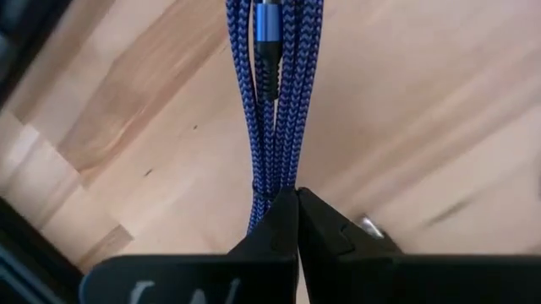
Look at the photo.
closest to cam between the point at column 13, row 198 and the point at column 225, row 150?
the point at column 225, row 150
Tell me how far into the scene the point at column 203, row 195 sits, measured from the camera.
approx. 0.159 m
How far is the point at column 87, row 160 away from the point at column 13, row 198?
approx. 0.071 m
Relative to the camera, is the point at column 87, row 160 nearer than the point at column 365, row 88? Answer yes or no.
no
